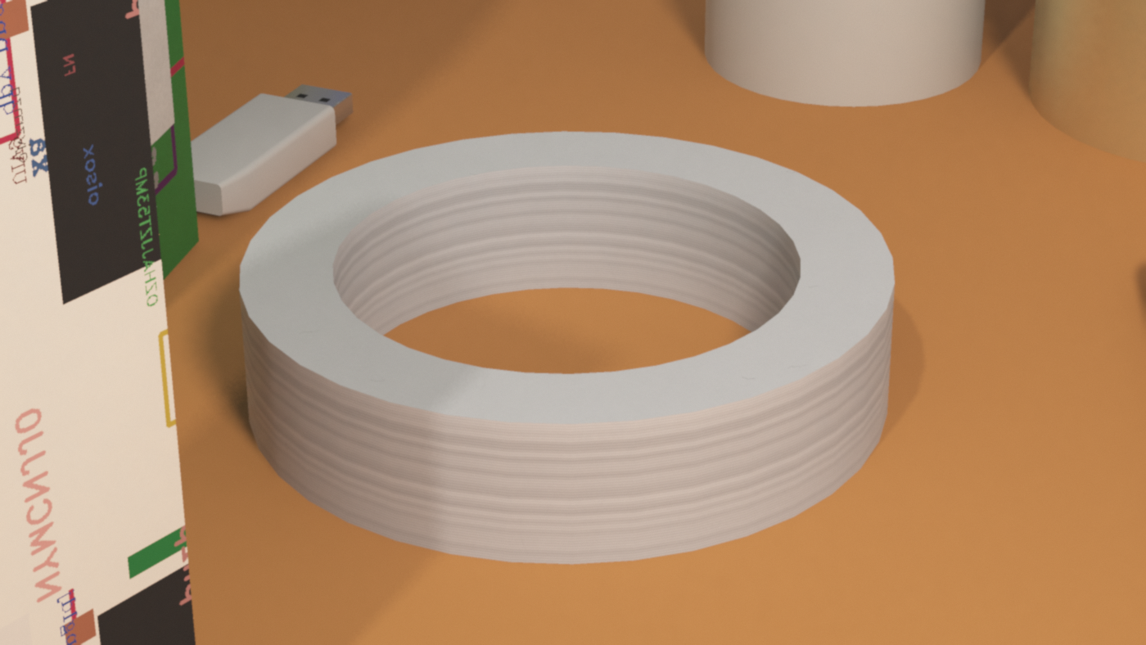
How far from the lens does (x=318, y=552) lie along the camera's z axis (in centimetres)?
38.7

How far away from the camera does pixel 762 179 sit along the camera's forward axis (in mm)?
448

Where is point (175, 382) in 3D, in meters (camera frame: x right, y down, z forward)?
(-0.067, 0.010, 0.434)

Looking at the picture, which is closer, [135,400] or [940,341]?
[135,400]

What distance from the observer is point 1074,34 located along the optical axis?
0.514 meters

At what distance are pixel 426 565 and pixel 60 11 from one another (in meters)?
0.132

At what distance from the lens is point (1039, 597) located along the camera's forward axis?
1.232 feet

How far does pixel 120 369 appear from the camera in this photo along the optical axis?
0.299 metres

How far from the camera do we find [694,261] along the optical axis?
0.454 m

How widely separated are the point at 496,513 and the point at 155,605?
3.02 inches

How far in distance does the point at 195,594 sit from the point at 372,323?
8.1cm

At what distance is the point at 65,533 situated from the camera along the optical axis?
300mm

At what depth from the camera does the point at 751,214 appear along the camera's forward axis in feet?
1.441

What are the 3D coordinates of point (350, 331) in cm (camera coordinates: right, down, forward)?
(-3.4, 0.1, 39.9)

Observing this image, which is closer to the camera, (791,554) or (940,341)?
(791,554)

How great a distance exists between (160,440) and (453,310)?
0.152 meters

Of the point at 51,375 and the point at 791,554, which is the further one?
the point at 791,554

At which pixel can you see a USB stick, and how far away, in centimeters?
[264,146], 49.8 centimeters
